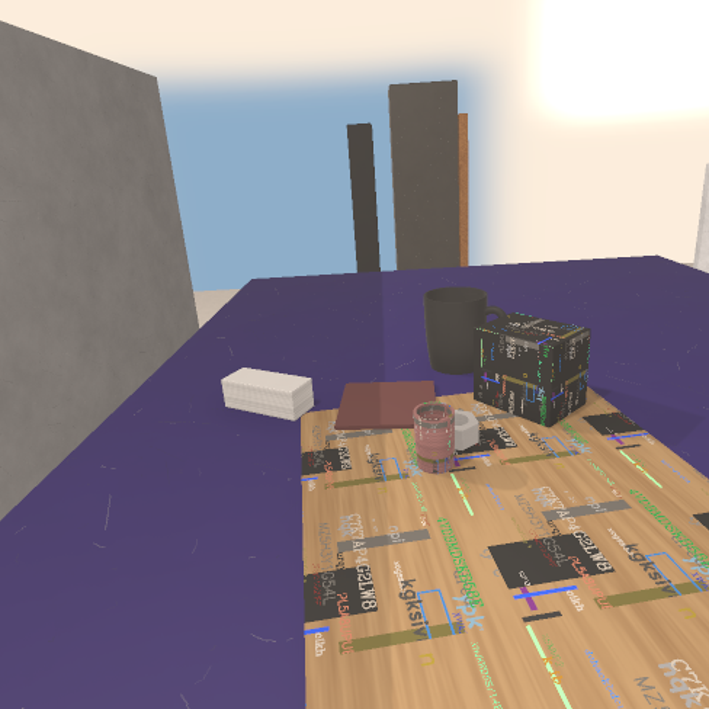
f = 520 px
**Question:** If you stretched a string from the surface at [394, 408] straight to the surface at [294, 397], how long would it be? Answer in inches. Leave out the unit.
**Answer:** 4.2

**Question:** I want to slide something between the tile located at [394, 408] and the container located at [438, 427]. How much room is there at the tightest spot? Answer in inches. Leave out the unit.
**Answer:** 1.8

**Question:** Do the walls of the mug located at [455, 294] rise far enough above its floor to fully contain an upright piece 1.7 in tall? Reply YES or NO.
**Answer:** YES

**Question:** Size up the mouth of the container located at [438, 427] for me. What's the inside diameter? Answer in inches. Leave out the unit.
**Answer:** 1.2

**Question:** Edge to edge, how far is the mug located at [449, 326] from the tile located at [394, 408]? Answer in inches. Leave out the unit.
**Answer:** 1.4

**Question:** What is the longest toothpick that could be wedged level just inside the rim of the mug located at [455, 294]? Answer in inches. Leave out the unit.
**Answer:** 2.9

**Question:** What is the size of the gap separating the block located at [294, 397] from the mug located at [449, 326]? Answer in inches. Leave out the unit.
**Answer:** 6.4

